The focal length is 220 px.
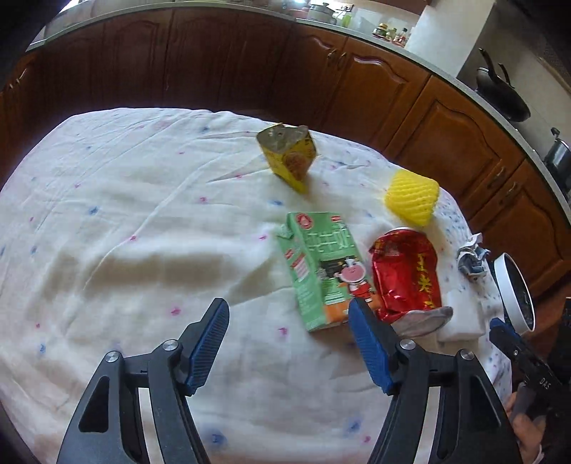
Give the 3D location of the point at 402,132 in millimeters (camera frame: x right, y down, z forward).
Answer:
(454, -439, 716)

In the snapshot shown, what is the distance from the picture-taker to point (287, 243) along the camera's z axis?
176 mm

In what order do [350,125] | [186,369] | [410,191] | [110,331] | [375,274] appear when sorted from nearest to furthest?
[186,369], [110,331], [375,274], [410,191], [350,125]

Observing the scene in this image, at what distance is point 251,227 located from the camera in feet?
0.604

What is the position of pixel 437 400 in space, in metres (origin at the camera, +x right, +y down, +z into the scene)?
(0.141, 0.147, 0.132)

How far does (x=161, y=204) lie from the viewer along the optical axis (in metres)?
0.169

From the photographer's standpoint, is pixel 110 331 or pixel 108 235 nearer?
pixel 110 331

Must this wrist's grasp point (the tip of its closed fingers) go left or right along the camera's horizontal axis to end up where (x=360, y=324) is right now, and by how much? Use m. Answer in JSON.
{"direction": "right", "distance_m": 0.035}

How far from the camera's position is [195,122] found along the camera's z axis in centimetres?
25.5

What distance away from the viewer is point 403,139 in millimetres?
727

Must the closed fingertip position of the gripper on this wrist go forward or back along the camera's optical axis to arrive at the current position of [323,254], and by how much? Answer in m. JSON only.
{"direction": "forward", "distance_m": 0.028}

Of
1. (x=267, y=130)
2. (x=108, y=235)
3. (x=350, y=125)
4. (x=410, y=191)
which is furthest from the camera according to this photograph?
(x=350, y=125)

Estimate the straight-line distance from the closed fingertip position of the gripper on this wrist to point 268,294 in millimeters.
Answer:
28

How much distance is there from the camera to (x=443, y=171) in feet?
2.110

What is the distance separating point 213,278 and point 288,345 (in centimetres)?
6.9

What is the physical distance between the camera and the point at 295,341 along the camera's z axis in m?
0.141

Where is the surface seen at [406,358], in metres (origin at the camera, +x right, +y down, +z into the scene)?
(0.044, 0.042, 0.065)

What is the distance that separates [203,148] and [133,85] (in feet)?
3.450

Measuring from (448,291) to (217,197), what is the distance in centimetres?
28.1

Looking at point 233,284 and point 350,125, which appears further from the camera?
point 350,125

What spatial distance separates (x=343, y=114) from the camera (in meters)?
0.895

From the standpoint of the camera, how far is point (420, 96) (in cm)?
58.1

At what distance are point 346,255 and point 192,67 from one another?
1.249 metres

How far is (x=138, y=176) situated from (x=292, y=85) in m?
1.214

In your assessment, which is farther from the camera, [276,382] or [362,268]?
[362,268]

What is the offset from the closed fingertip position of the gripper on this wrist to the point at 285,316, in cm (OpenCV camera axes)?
(-0.1, 1.5, 1.9)

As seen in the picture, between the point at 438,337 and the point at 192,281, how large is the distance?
23.1cm
